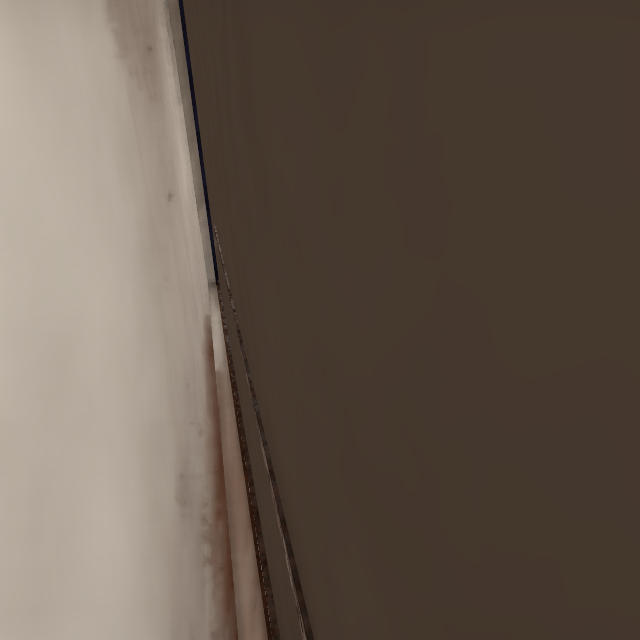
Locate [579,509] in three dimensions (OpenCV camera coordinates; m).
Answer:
(0.057, 0.042, 0.087)

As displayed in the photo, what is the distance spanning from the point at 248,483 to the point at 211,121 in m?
1.97

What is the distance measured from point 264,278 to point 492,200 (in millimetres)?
493

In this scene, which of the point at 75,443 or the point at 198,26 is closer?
the point at 75,443

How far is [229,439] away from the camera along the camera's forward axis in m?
2.85

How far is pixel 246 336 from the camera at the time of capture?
117.8cm

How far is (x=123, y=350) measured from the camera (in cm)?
41.2

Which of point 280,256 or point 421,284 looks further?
point 280,256

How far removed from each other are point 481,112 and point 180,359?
918 mm

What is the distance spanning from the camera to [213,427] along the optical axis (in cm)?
201.0

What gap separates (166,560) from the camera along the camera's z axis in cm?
48.3

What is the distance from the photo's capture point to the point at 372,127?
0.535 feet

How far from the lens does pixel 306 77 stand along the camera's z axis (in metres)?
0.24

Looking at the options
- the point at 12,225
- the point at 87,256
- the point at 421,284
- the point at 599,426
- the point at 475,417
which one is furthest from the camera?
the point at 87,256

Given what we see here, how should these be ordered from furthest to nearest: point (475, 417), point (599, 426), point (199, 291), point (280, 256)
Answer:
point (199, 291)
point (280, 256)
point (475, 417)
point (599, 426)

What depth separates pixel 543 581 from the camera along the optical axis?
101 millimetres

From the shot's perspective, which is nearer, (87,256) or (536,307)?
(536,307)

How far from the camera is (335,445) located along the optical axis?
294 mm

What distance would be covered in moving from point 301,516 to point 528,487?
18.99 inches

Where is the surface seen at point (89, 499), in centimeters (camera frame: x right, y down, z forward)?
(-15.5, 12.1, 26.7)

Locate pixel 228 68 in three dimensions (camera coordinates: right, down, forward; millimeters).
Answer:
(-156, -430, 680)

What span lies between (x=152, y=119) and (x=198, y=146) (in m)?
4.69
